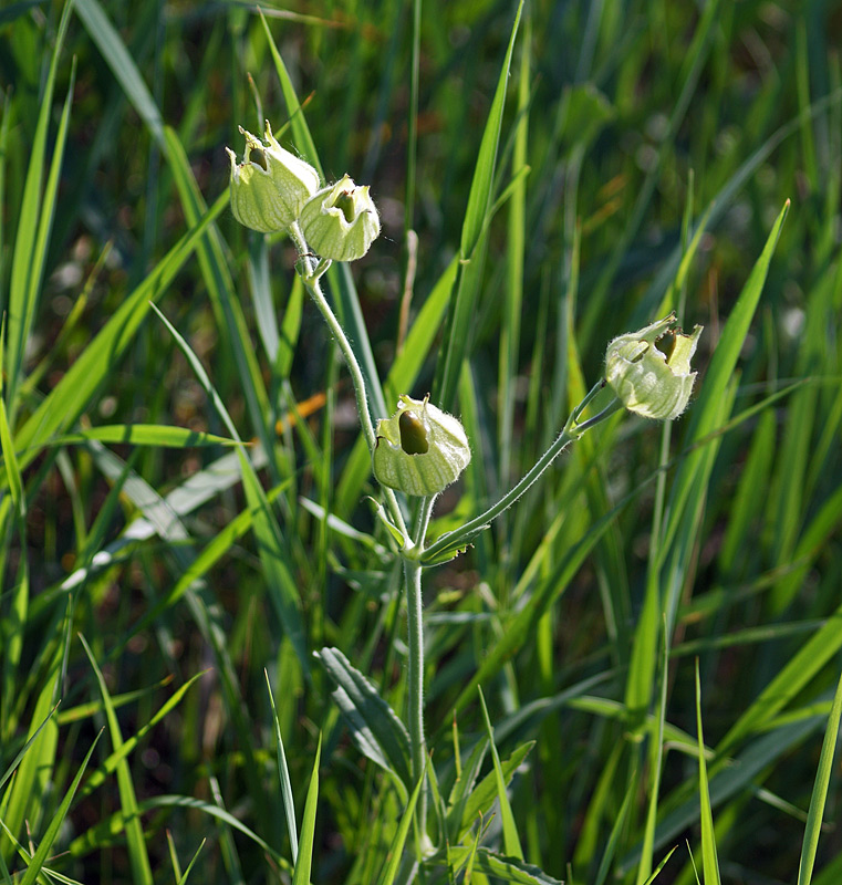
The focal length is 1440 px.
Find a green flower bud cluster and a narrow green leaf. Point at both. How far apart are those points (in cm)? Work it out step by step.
Green flower bud cluster: pixel (300, 200), depth ≈ 23.9 cm
Narrow green leaf: pixel (720, 376), depth ≈ 28.5 cm
Offset across the image ≈ 8.4 cm
Depth offset = 28.5 - 23.9 = 4.6 cm
Distance = √(offset across the image² + depth offset²) = √(8.4² + 4.6²) = 9.6 cm
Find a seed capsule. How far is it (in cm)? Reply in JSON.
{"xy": [653, 370], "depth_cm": 22.9}
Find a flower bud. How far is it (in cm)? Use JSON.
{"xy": [269, 184], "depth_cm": 23.5}
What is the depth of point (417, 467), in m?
0.23
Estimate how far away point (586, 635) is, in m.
0.37
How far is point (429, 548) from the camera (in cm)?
24.0
